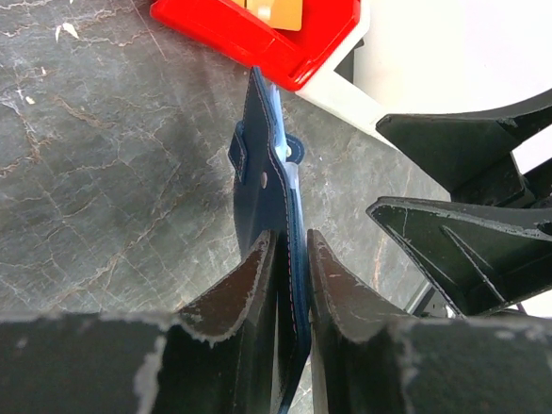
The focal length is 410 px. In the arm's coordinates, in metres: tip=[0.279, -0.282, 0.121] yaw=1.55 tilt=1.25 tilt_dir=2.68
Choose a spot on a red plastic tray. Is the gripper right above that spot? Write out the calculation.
Red plastic tray: at (191, 8)
Spot straight below the gripper: (129, 243)
Error right in the picture ≈ 0.003 m
Error up in the picture ≈ 0.120 m
Picture right, in the arm's axes = (cos(yaw), sin(yaw)) = (cos(1.55), sin(1.55)) = (0.021, 1.000)
Picture up, in the arm's axes = (-sin(yaw), cos(yaw)) = (-1.000, 0.021)
Move = error right * picture right + error up * picture up = 0.003 * (0.021, 1.000) + 0.120 * (-1.000, 0.021) = (-0.120, 0.006) m
New position = tip + move = (0.279, -0.282) + (-0.120, 0.006) = (0.159, -0.276) m
Length of the move = sqrt((-0.120)^2 + 0.006^2) = 0.120 m
Lined up (within 0.02 m)? 0.120 >= 0.02, so no
